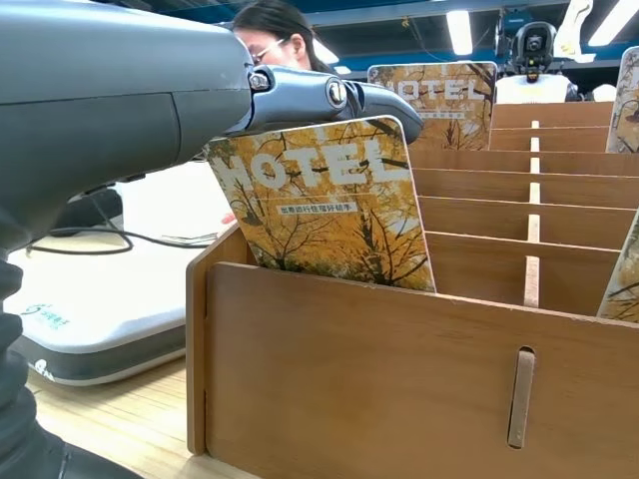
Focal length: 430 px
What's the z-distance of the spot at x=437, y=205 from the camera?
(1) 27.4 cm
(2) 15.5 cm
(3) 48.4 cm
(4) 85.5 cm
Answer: 2
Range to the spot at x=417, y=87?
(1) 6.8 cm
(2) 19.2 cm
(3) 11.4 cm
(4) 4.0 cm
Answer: 2
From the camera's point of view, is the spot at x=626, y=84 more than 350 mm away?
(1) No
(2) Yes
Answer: 1
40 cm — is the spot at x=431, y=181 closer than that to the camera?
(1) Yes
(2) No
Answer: 1
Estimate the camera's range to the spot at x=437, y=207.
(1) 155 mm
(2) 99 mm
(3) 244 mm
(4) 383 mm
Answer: 1
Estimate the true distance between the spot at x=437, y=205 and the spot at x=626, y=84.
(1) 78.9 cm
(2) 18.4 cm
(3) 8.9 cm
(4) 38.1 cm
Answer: 3
